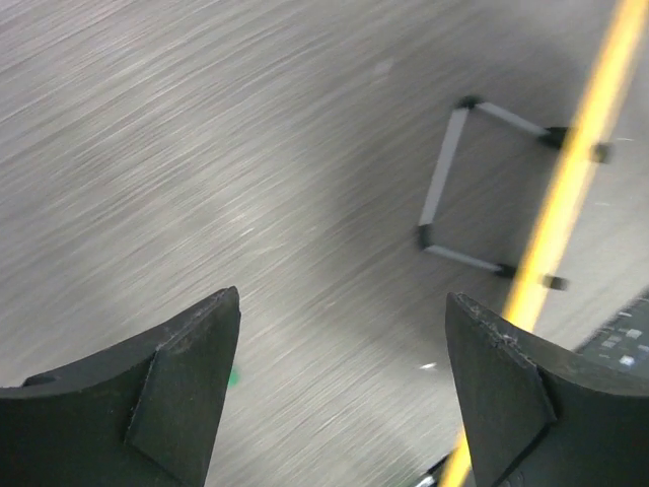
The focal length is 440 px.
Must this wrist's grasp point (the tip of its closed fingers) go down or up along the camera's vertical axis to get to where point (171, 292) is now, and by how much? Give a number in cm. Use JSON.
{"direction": "down", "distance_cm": 2.3}

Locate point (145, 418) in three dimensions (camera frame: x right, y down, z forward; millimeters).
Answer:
(-33, 32, 82)

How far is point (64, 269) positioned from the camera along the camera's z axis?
359 mm

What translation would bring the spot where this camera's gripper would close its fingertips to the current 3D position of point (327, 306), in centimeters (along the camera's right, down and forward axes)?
(-0.3, 4.1, 26.4)

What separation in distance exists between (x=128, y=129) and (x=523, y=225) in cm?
38.7

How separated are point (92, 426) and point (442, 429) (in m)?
0.457

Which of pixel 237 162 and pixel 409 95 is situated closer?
pixel 237 162

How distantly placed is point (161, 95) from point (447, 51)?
0.861ft

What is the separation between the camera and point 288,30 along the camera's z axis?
0.377m

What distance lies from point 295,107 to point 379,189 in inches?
4.19

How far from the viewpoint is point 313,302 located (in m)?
0.410

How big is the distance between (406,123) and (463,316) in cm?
32.1

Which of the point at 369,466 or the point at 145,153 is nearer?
the point at 145,153

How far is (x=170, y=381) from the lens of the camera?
93 mm

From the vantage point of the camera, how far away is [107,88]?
0.351 meters

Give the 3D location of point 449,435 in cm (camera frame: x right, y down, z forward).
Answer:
(13.5, 20.7, 46.1)

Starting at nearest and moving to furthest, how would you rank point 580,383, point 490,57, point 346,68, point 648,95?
point 580,383
point 346,68
point 490,57
point 648,95

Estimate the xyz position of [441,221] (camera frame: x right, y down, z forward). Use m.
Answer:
(0.117, -0.022, 0.431)

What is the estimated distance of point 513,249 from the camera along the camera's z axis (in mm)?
454

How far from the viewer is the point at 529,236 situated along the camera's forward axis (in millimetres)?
457

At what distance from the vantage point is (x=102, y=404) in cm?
6.9

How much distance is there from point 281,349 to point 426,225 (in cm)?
18.3

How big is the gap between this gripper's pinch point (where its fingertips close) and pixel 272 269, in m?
0.254

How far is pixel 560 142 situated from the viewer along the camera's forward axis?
45.3cm

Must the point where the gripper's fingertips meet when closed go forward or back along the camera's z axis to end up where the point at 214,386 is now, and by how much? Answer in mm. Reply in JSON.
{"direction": "back", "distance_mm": 25}

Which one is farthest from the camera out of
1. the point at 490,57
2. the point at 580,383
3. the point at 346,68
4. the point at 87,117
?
the point at 490,57

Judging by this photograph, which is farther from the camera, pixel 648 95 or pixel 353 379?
pixel 648 95
